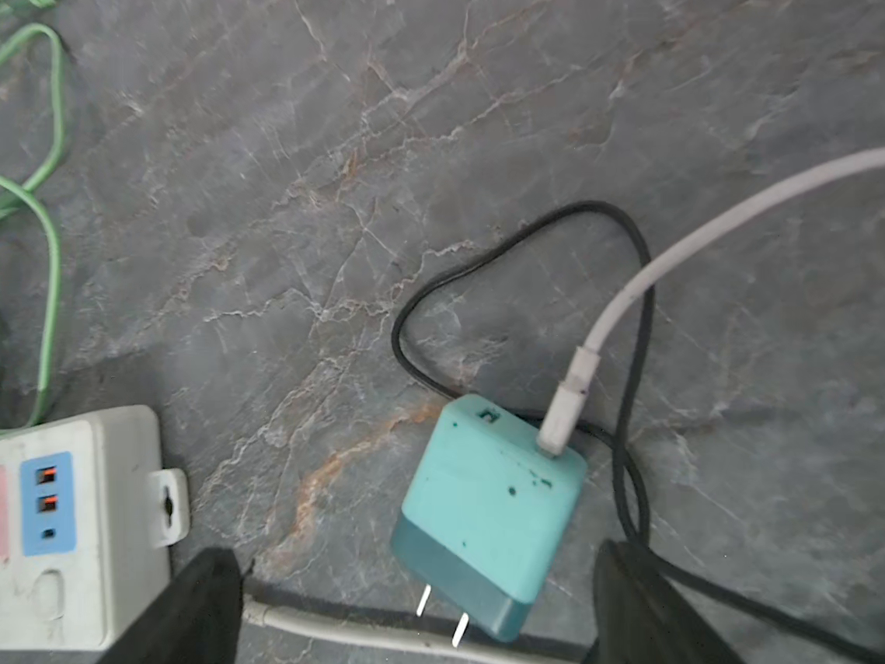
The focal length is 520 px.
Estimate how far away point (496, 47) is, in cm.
17.8
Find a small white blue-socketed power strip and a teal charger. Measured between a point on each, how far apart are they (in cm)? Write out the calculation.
Small white blue-socketed power strip: pixel (66, 500), depth ≈ 20.0 cm
Teal charger: pixel (491, 497), depth ≈ 13.5 cm
Gap across the image ≈ 15.6 cm
Depth gap = 20.0 - 13.5 = 6.5 cm
Distance = sqrt(gap across the image^2 + depth gap^2) = sqrt(15.6^2 + 6.5^2) = 16.9 cm
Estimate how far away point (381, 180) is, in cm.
19.1
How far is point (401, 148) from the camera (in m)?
0.189
